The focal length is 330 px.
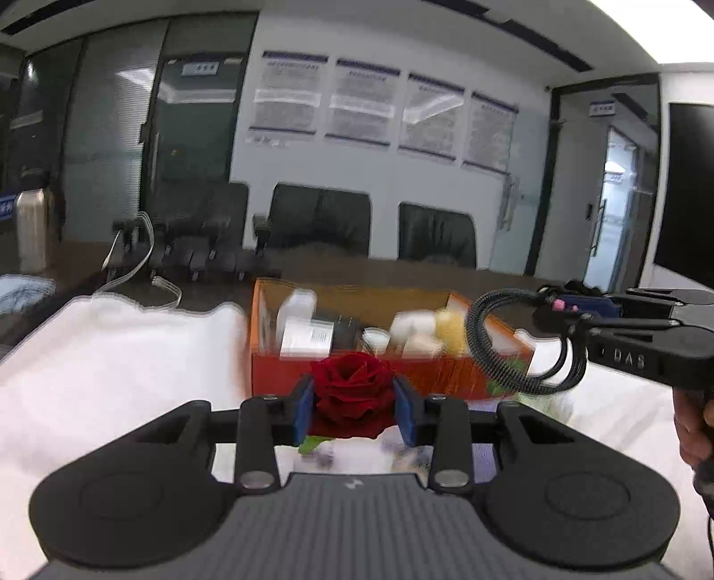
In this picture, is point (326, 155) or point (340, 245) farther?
point (326, 155)

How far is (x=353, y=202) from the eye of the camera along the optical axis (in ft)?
4.899

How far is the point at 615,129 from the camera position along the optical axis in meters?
2.825

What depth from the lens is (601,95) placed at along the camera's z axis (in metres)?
2.102

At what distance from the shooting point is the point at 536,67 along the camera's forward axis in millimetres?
2432

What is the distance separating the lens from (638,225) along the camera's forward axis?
305.7cm

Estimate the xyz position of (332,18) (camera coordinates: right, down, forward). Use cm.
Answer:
(-21.4, -251.8, 218.8)

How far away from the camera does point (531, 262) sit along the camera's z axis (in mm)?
3313

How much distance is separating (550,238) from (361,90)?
2525 millimetres

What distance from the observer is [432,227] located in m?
1.716

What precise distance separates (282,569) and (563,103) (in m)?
4.141

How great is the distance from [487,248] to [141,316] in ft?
10.723

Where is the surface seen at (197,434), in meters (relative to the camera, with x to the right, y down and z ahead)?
(-0.040, 0.034, 0.073)

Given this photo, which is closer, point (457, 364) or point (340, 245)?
point (457, 364)

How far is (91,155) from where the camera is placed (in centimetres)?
223.1

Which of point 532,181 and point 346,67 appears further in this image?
point 532,181

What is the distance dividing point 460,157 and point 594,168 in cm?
189.7

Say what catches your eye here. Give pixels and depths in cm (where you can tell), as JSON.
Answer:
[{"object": "cable", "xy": [480, 344]}, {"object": "white towel", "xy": [112, 357], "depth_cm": 31.4}, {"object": "red rose", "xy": [350, 395], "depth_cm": 12.8}, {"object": "steel flask", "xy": [31, 232]}, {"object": "orange cardboard box", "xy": [286, 370], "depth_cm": 27.8}]
